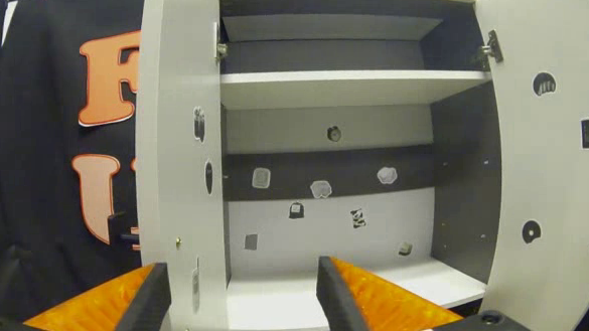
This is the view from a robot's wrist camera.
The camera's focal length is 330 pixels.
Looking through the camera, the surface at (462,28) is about 576mm away.
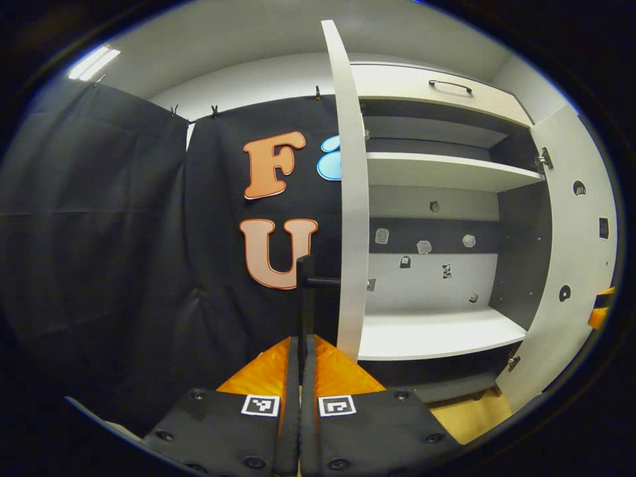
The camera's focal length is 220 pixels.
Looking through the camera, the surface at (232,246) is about 696mm away.
